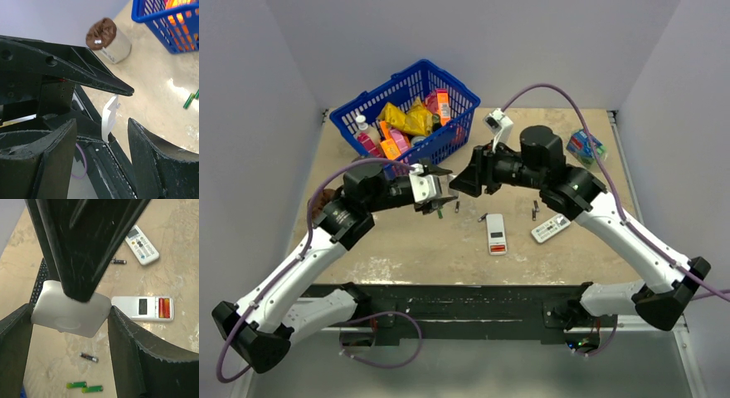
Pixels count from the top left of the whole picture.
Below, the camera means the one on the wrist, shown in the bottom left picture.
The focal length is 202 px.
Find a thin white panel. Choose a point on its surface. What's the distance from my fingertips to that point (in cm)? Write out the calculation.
Where the fingertips would meet: pixel (70, 308), depth ≈ 14.8 cm
Thin white panel: pixel (68, 315), depth ≈ 12.9 cm
Ahead = object depth - fingertip depth = 12.9 - 14.8 = -1.9 cm
Right of the fingertips ≈ 0.0 cm
Down from the fingertips ≈ 0.1 cm
Total distance = sqrt(ahead^2 + right^2 + down^2) = sqrt((-1.9)^2 + 0.0^2 + 0.1^2) = 1.9 cm
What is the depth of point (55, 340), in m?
0.50
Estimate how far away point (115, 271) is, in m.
0.53
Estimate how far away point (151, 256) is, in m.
0.48
